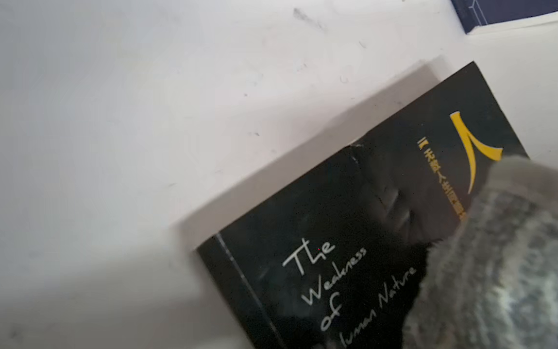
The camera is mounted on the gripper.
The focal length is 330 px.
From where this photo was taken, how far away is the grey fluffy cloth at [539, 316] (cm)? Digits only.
6.4
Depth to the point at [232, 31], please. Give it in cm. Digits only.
12.9
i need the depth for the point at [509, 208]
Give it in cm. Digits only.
6.9
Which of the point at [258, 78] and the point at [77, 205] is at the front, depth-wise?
point at [77, 205]
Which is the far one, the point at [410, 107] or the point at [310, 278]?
point at [410, 107]
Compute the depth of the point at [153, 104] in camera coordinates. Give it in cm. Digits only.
11.3
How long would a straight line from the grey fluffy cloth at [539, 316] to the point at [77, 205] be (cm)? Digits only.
11.9
